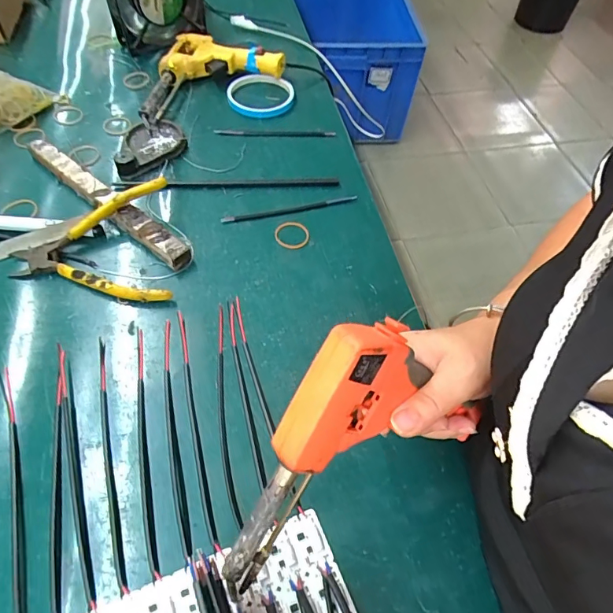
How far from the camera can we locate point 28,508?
0.993 ft

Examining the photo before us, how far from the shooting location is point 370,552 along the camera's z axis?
300 mm

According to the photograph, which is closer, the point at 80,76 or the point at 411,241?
the point at 80,76

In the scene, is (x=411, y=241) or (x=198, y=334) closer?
(x=198, y=334)

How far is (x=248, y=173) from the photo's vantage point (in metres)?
0.50

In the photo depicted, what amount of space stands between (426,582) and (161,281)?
31.6 centimetres

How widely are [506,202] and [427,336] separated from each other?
1646 mm

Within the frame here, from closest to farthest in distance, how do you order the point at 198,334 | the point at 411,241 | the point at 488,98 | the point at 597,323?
the point at 597,323 < the point at 198,334 < the point at 411,241 < the point at 488,98

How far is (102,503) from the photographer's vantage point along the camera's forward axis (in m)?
0.31

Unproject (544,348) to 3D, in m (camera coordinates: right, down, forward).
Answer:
(0.100, 0.018, 0.190)

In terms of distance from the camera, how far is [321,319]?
0.40 meters

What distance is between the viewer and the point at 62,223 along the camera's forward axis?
1.385ft

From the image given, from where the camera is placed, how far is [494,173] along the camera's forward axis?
5.694ft

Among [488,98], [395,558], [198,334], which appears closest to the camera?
[395,558]

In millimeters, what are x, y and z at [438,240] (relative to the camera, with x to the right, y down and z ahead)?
(427, -213, 1457)

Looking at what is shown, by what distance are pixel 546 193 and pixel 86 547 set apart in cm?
189.5

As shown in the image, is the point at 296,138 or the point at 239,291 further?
the point at 296,138

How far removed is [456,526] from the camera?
0.31 m

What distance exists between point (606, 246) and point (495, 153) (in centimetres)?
176.6

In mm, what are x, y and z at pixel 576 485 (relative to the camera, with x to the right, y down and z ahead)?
(101, 67, 168)

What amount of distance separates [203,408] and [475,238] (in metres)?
1.32

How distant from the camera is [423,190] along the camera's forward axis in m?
1.67

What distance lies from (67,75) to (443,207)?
137.3 cm
